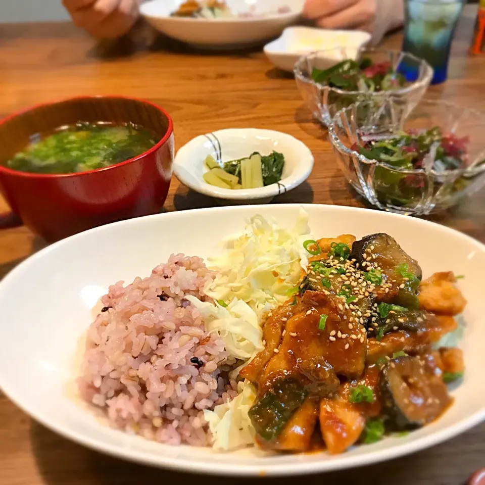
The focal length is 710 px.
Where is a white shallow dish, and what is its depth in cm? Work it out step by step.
Location: (238, 151)
Opposite edges: (173, 163), (312, 160)
Span in pixels = √((312 − 173)² + (163 − 160)²) = 139 px
True span ≈ 9.5 cm
Depth = focal length × true span / span in pixels = 710 × 9.5 / 139 = 48.5 cm
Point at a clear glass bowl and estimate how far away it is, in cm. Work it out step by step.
Location: (341, 98)
Opposite edges: (297, 85), (432, 72)
Span in pixels = √((432 − 297)² + (85 − 72)²) = 136 px
True span ≈ 11.3 cm
Depth = focal length × true span / span in pixels = 710 × 11.3 / 136 = 59.0 cm
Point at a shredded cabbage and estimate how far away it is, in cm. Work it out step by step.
Location: (250, 298)
Opposite edges: (217, 449), (268, 223)
Span in pixels = √((268 − 217)² + (449 − 223)²) = 232 px
True span ≈ 12.4 cm
Depth = focal length × true span / span in pixels = 710 × 12.4 / 232 = 37.9 cm
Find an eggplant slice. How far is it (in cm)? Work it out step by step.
Location: (390, 269)
Opposite edges: (366, 236), (419, 307)
Span in pixels = √((419 − 366)² + (307 − 236)²) = 89 px
True span ≈ 4.5 cm
Depth = focal length × true span / span in pixels = 710 × 4.5 / 89 = 35.9 cm
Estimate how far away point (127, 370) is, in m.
0.337
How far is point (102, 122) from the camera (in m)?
0.470
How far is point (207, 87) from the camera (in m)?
0.677
